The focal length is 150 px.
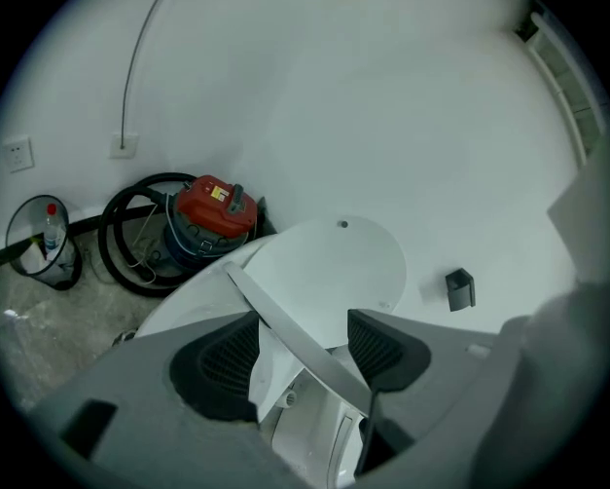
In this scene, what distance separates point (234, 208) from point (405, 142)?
71.4 cm

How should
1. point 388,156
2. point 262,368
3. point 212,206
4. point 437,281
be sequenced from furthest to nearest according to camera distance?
1. point 437,281
2. point 388,156
3. point 212,206
4. point 262,368

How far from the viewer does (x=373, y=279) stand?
355 mm

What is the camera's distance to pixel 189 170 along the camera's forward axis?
1.750 feet

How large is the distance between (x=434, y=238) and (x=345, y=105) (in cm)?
70.2

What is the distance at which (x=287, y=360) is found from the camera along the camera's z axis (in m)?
0.378

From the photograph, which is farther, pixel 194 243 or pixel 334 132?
pixel 334 132

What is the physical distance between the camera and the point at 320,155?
0.592 m

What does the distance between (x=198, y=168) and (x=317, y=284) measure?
0.732m

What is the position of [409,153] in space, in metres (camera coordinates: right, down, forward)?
(0.426, -0.370, 0.467)

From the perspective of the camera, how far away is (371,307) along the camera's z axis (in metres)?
0.368

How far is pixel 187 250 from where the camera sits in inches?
18.55

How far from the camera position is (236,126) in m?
0.488

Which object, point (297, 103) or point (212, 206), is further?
point (297, 103)

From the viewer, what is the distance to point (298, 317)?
40.8cm

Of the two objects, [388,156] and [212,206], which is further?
[388,156]

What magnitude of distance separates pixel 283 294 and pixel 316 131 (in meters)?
0.680

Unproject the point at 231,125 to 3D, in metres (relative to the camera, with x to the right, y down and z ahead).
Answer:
(-0.305, -0.489, 0.465)

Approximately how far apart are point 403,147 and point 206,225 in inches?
31.85

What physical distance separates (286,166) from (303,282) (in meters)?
0.558

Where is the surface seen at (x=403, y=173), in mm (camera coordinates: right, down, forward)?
(404, -288, 502)

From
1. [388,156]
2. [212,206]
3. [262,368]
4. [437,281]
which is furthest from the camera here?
[437,281]

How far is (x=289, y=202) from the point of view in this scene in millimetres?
707
